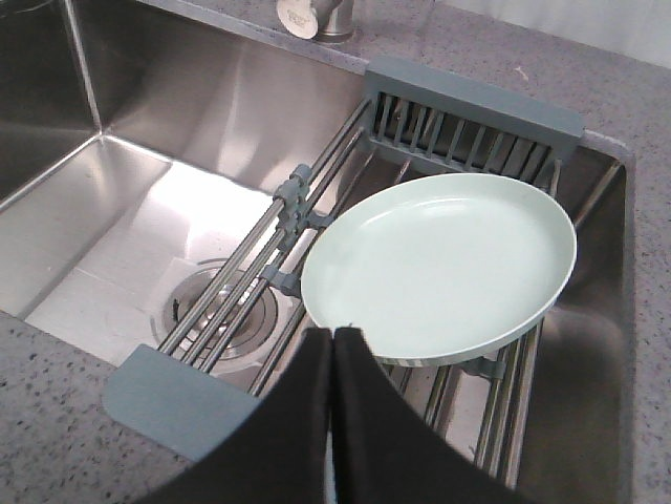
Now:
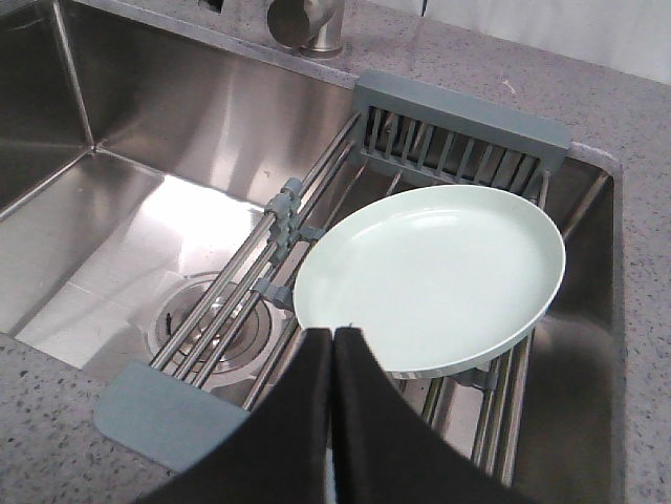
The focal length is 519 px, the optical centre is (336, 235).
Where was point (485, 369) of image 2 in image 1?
[493, 358]
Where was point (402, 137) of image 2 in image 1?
[411, 124]
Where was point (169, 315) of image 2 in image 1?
[176, 301]
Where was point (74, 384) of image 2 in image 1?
[83, 368]
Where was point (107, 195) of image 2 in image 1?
[115, 181]
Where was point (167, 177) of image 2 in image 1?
[175, 163]
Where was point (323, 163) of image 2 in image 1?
[332, 150]
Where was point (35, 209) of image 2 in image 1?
[43, 193]
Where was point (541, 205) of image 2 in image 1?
[552, 194]
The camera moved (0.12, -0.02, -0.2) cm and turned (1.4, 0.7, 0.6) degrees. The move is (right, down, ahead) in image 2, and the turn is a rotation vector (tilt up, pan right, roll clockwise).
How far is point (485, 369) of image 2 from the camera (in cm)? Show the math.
Same point in image 1: (493, 358)
Lens distortion: small
Without the rotation = (493, 358) rotated by (-1.4, -0.7, -0.6) degrees = (488, 369)
Disparity in x = 488 - 485 = 3 px, too small to triangulate
Depth ≈ 32.3 cm
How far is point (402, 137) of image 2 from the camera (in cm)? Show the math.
Same point in image 1: (411, 124)
Lens distortion: small
Without the rotation = (411, 124) rotated by (-1.4, -0.7, -0.6) degrees = (403, 137)
Disparity in x = 403 - 402 = 1 px, too small to triangulate
Depth ≈ 50.2 cm
